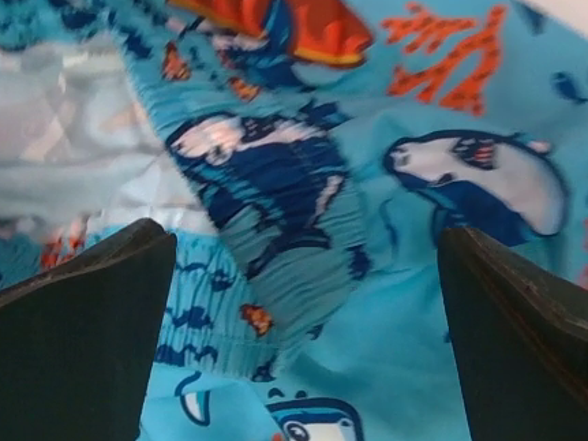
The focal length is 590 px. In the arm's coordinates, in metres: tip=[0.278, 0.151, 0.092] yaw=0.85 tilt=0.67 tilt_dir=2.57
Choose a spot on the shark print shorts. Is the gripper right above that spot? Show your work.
Shark print shorts: pixel (86, 33)
Going straight down, the gripper lands at: (311, 213)
Error right in the image ≈ -0.090 m
Error up in the image ≈ 0.049 m
Image right, in the arm's axes = (cos(yaw), sin(yaw)) = (cos(0.85), sin(0.85)) = (0.660, 0.751)
Image up, in the arm's axes = (-sin(yaw), cos(yaw)) = (-0.751, 0.660)
Move = error right × image right + error up × image up = -0.090 × (0.660, 0.751) + 0.049 × (-0.751, 0.660) = (-0.096, -0.035) m
Target = tip + move = (0.278, 0.151) + (-0.096, -0.035) = (0.182, 0.116) m
Distance to move = √((-0.096)² + (-0.035)²) = 0.102 m
Lined up (within 0.02 m)? 0.102 ≥ 0.02, so no
